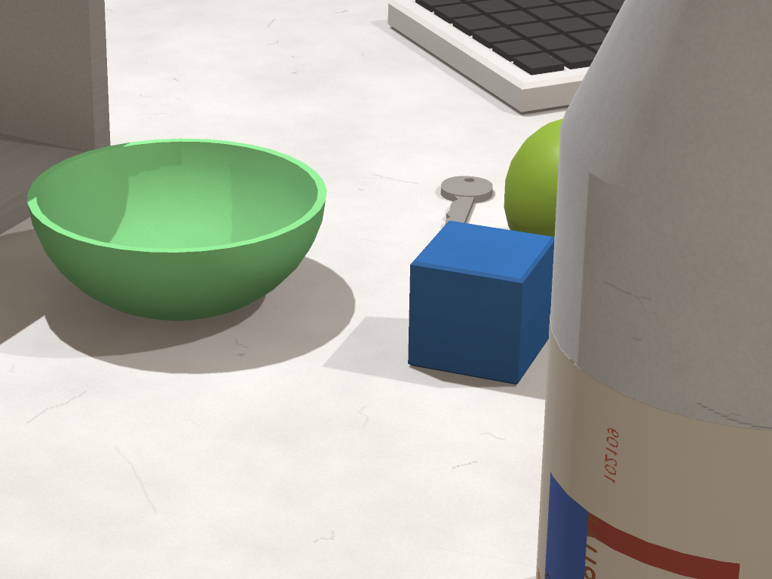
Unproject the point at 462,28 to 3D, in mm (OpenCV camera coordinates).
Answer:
(34, -117, 963)

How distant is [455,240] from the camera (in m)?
0.69

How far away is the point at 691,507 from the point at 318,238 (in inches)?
17.37

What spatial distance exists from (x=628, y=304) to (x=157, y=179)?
440 millimetres

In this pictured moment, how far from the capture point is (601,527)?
370 millimetres

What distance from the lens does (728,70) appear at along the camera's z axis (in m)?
0.33

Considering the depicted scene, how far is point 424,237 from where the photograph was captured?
0.79m

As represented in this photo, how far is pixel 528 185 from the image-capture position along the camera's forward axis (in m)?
0.73

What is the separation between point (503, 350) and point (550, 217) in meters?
0.07

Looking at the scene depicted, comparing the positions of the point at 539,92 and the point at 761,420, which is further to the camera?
the point at 539,92

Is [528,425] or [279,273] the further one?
[279,273]

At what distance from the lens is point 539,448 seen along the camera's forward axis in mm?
647

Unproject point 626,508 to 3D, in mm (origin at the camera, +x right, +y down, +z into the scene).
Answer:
(41, 37, 363)

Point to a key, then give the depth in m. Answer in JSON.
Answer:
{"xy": [464, 195], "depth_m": 0.818}

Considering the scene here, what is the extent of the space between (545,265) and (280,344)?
9.1 cm

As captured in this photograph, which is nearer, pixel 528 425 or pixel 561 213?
pixel 561 213

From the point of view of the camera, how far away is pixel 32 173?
2.664 feet

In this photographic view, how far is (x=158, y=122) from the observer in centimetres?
89.3
